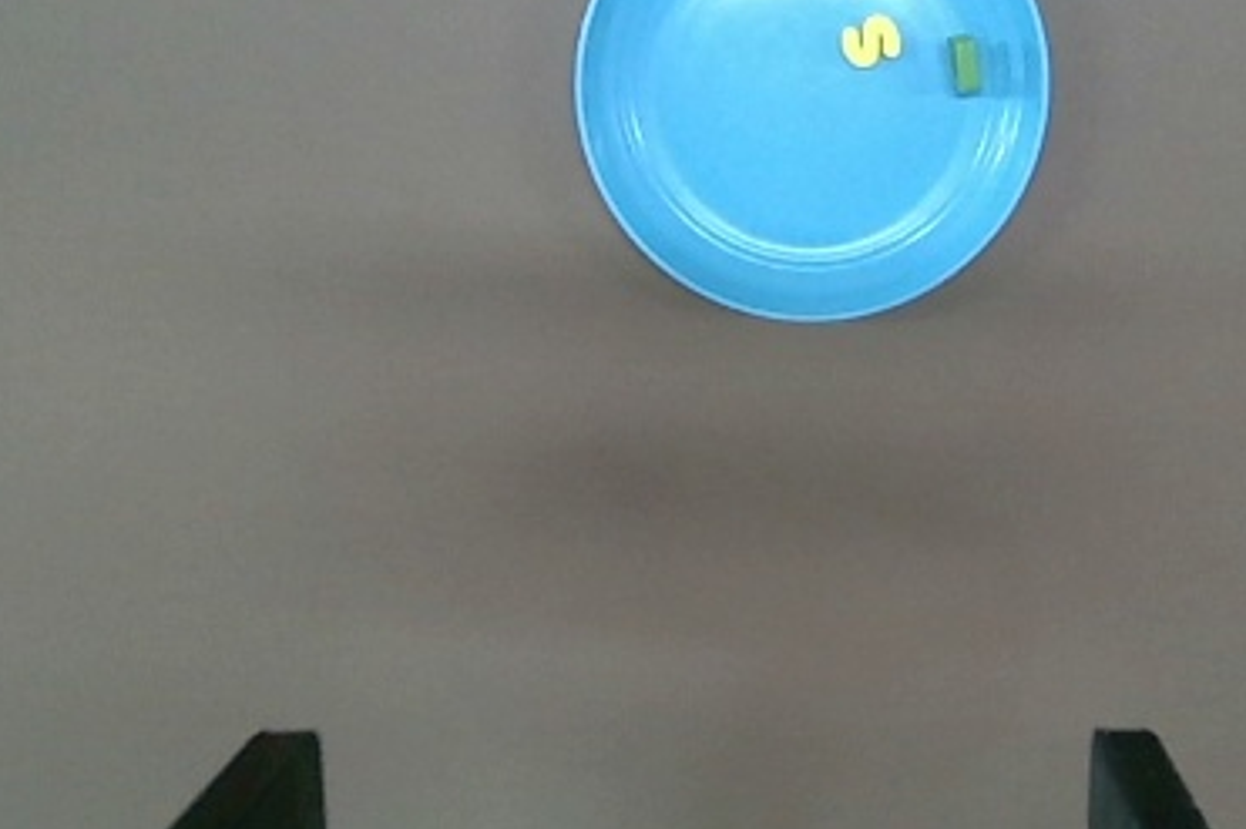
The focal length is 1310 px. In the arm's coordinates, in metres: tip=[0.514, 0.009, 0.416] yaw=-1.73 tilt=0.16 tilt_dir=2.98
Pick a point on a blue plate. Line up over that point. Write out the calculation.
Blue plate: at (753, 159)
Going straight down, the gripper lands at: (768, 171)
Offset right in the image ≈ -0.007 m
Offset up in the image ≈ 0.005 m
Image right, in the arm's axes = (cos(yaw), sin(yaw)) = (cos(-1.73), sin(-1.73)) = (-0.159, -0.987)
Image up, in the arm's axes = (-sin(yaw), cos(yaw)) = (0.987, -0.159)
Move = offset right * image right + offset up * image up = -0.007 * (-0.159, -0.987) + 0.005 * (0.987, -0.159) = (0.006, 0.006) m
Target = tip + move = (0.514, 0.009) + (0.006, 0.006) = (0.520, 0.015) m
Length of the move = sqrt(0.006^2 + 0.006^2) = 0.008 m
Lined up before moving (within 0.02 m)? 0.008 < 0.02, so yes
